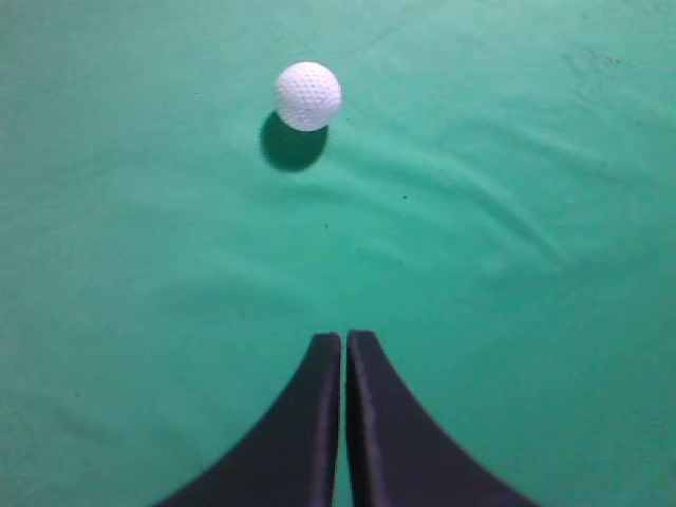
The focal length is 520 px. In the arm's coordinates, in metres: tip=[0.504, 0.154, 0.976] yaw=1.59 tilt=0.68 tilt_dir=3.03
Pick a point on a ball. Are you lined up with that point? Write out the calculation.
Ball: pixel (308, 89)
Going straight down, the gripper lands at: (309, 388)
Gap right in the picture: about -0.007 m
Gap up in the picture: about 0.156 m
Picture right, in the arm's axes = (cos(yaw), sin(yaw)) = (cos(1.59), sin(1.59)) = (-0.019, 1.000)
Picture up, in the arm's axes = (-sin(yaw), cos(yaw)) = (-1.000, -0.019)
Move = gap right * picture right + gap up * picture up = -0.007 * (-0.019, 1.000) + 0.156 * (-1.000, -0.019) = (-0.156, -0.010) m
Target = tip + move = (0.504, 0.154) + (-0.156, -0.010) = (0.348, 0.144) m
Distance to move = sqrt((-0.156)^2 + (-0.010)^2) = 0.156 m
Lined up (within 0.02 m)? 0.156 >= 0.02, so no
